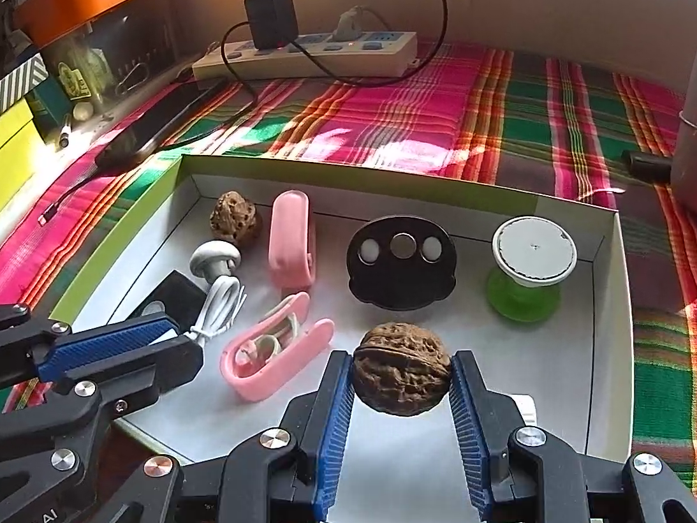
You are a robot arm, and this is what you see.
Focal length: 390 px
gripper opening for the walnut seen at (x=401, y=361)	28 mm
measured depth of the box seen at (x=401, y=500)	119 mm
